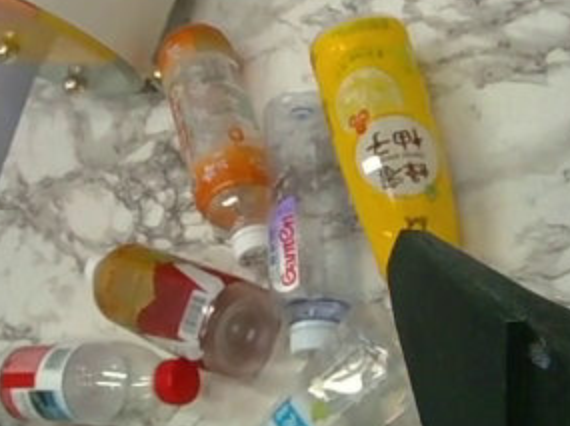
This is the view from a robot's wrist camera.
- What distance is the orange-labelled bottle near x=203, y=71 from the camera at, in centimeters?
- Around 68.5cm
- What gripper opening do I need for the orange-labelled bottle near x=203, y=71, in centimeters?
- Around 5.8cm
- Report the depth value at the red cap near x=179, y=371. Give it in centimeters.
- Around 60.1cm
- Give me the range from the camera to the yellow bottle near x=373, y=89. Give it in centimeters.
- Around 54.0cm
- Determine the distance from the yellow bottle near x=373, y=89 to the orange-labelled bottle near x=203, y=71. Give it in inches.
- Around 7.0in
